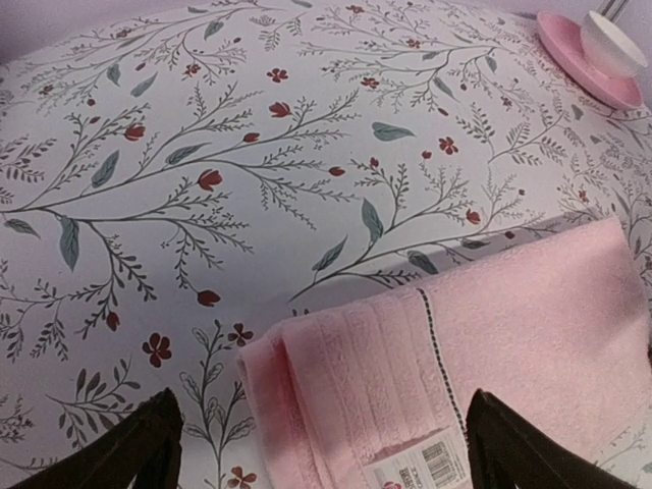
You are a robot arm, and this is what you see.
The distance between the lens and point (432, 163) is 23 cm.
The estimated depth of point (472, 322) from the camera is 17 cm.
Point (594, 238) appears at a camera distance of 21 cm.
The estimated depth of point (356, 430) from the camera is 14 cm.
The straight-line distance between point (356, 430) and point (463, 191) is 17 cm.
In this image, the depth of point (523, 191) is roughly 24 cm.
